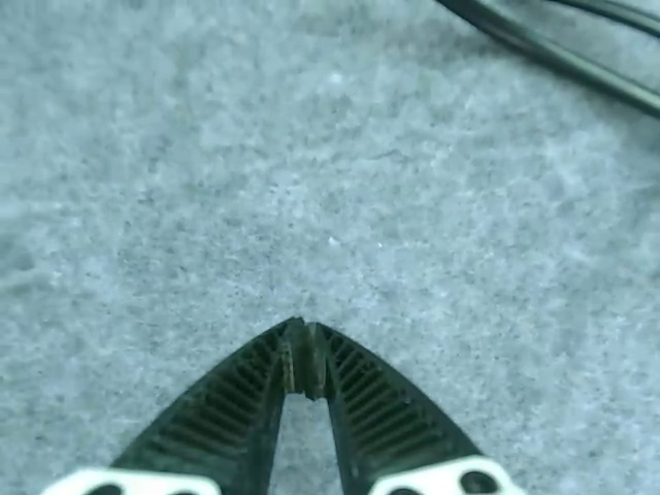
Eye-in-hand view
How far would I have to move to get from point <480, 468> to point <444, 142> in a straight line?
A: 14 centimeters B: 8 centimeters C: 2 centimeters D: 4 centimeters
-> B
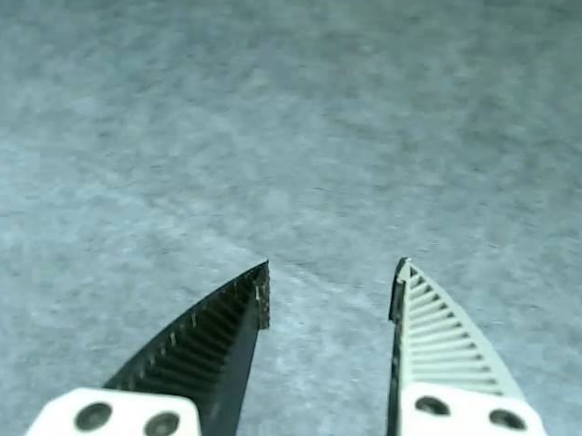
How far would I have to move to get from point <345, 108> to point <488, 319> in a straight line?
A: 6 centimeters B: 13 centimeters
-> B
